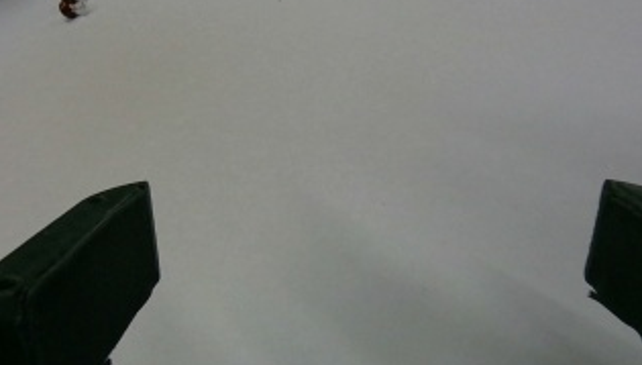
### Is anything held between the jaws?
No, nothing is held.

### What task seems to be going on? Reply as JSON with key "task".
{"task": "unclear; an open gripper is over a mostly bare pale surface"}

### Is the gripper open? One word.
Yes

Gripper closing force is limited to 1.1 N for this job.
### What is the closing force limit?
It's 1.1 N.

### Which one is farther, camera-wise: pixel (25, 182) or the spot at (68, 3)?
The spot at (68, 3) is farther.

